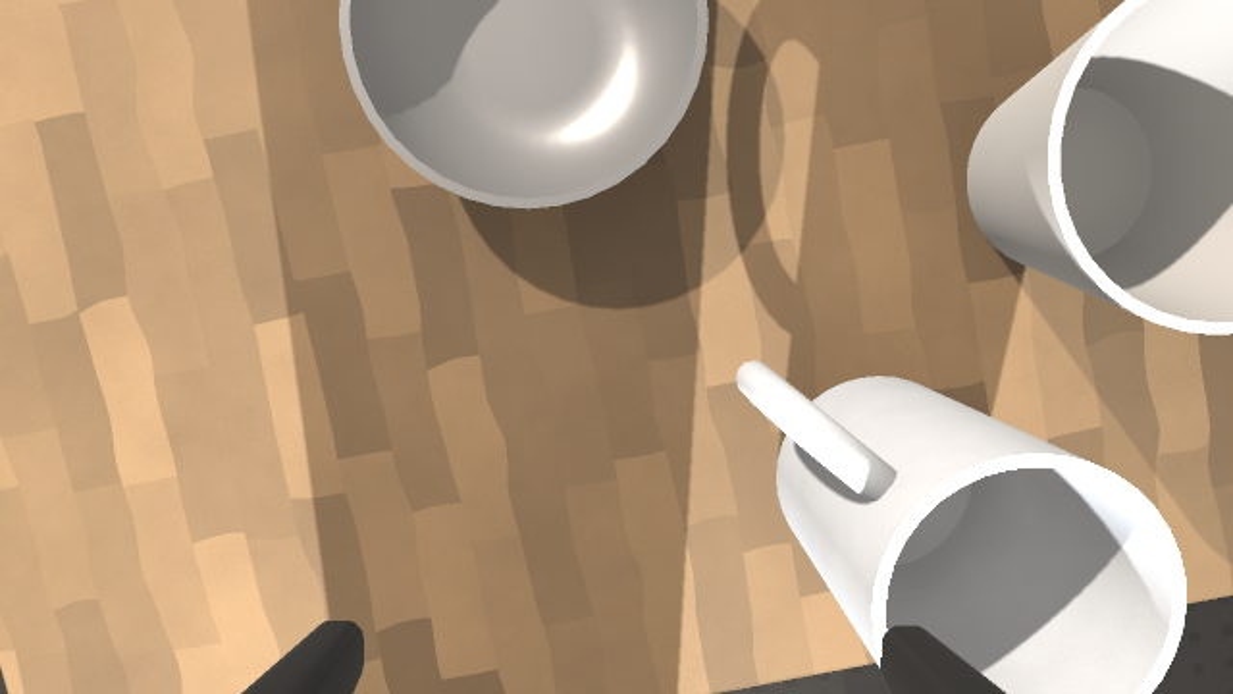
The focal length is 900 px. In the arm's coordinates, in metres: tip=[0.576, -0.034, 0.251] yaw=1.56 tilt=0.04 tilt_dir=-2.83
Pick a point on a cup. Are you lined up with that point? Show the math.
Cup: pixel (1124, 164)
Where the gripper would land: (616, 424)
Error right in the image ≈ 0.162 m
Error up in the image ≈ 0.089 m
Image right, in the arm's axes = (cos(yaw), sin(yaw)) = (cos(1.56), sin(1.56)) = (0.011, 1.000)
Image up, in the arm's axes = (-sin(yaw), cos(yaw)) = (-1.000, 0.011)
Move = error right × image right + error up × image up = 0.162 × (0.011, 1.000) + 0.089 × (-1.000, 0.011) = (-0.087, 0.163) m
Goal = tip + move = (0.576, -0.034) + (-0.087, 0.163) = (0.489, 0.129) m
Distance to move = √((-0.087)² + 0.163²) = 0.185 m
Lined up (within 0.02 m)? 0.185 ≥ 0.02, so no
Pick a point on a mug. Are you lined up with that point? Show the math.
Mug: pixel (989, 550)
Where the gripper would land: (616, 424)
Error right in the image ≈ 0.115 m
Error up in the image ≈ -0.032 m
Image right, in the arm's axes = (cos(yaw), sin(yaw)) = (cos(1.56), sin(1.56)) = (0.011, 1.000)
Image up, in the arm's axes = (-sin(yaw), cos(yaw)) = (-1.000, 0.011)
Move = error right × image right + error up × image up = 0.115 × (0.011, 1.000) + (-0.032) × (-1.000, 0.011) = (0.033, 0.115) m
Goal = tip + move = (0.576, -0.034) + (0.033, 0.115) = (0.609, 0.081) m
Distance to move = √(0.033² + 0.115²) = 0.120 m
Lined up (within 0.02 m)? 0.120 ≥ 0.02, so no
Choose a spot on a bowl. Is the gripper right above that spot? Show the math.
Bowl: pixel (524, 89)
Where the gripper would land: (616, 424)
Error right in the image ≈ -0.031 m
Error up in the image ≈ 0.109 m
Image right, in the arm's axes = (cos(yaw), sin(yaw)) = (cos(1.56), sin(1.56)) = (0.011, 1.000)
Image up, in the arm's axes = (-sin(yaw), cos(yaw)) = (-1.000, 0.011)
Move = error right × image right + error up × image up = -0.031 × (0.011, 1.000) + 0.109 × (-1.000, 0.011) = (-0.109, -0.030) m
Goal = tip + move = (0.576, -0.034) + (-0.109, -0.030) = (0.467, -0.064) m
Distance to move = √((-0.109)² + (-0.030)²) = 0.113 m
Lined up (within 0.02 m)? 0.113 ≥ 0.02, so no
